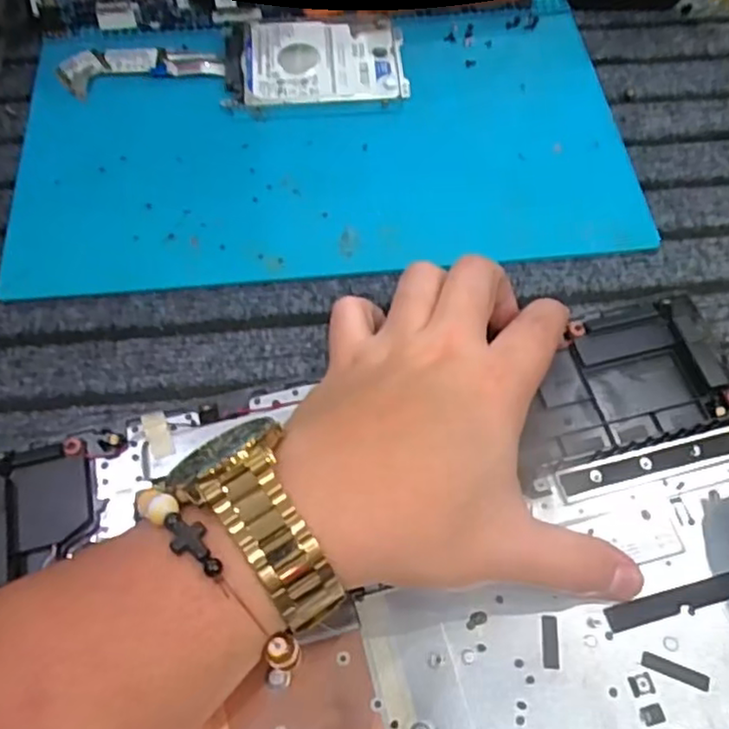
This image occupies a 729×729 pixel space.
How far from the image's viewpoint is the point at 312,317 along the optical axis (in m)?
0.345

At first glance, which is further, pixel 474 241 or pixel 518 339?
pixel 474 241

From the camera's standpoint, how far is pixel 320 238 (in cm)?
36.5

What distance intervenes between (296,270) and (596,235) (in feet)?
0.541

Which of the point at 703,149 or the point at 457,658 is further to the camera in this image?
the point at 703,149

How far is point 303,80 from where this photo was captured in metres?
0.415

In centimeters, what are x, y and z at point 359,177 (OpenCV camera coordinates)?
(-0.3, -10.7, 38.6)

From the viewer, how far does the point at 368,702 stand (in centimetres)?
25.8

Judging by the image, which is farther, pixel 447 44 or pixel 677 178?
pixel 447 44

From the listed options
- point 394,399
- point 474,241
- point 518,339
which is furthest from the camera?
point 474,241

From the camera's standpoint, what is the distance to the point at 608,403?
316 millimetres

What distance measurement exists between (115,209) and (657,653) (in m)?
0.343

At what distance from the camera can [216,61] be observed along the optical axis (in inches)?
16.81

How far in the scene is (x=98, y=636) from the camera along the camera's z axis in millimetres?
191

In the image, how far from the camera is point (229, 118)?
1.334ft

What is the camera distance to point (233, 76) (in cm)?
42.0

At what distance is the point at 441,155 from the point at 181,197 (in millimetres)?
152

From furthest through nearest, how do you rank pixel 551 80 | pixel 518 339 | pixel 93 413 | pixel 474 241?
1. pixel 551 80
2. pixel 474 241
3. pixel 93 413
4. pixel 518 339

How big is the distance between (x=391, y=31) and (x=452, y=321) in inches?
9.92

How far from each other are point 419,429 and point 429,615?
85mm

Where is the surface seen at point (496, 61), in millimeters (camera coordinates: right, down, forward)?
(85, -194, 431)

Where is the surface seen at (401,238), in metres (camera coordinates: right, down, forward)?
(0.020, -0.069, 0.367)

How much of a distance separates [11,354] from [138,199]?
110 mm
